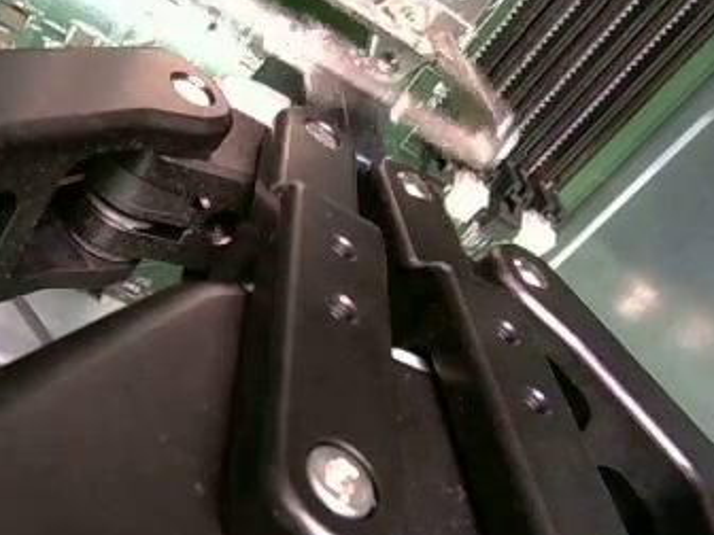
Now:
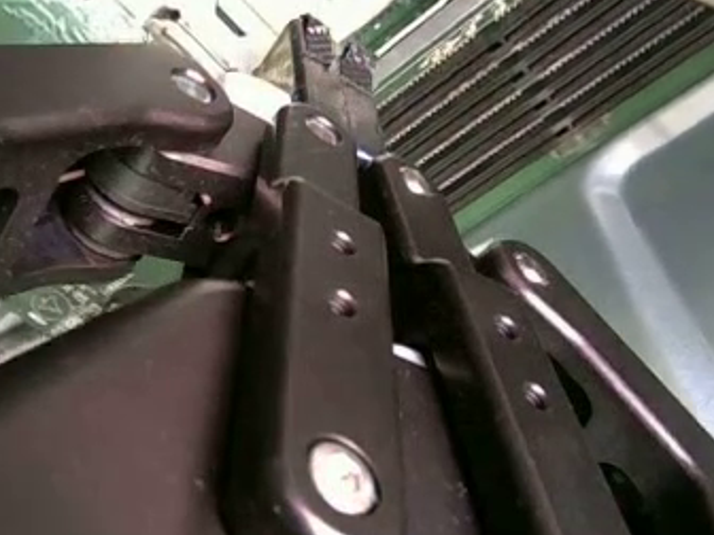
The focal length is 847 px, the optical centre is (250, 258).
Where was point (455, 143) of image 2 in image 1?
out of view
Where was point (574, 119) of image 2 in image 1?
out of view
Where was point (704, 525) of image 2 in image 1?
on the gripper
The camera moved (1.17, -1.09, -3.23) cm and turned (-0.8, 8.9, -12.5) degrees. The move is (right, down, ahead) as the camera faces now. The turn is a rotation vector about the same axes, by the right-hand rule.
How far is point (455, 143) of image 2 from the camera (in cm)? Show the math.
Match in image 1: out of view, so can't triangulate
Estimated depth ~ 21.9 cm
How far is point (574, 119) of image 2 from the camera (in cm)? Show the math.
Match in image 1: out of view, so can't triangulate
Estimated depth ~ 21.4 cm
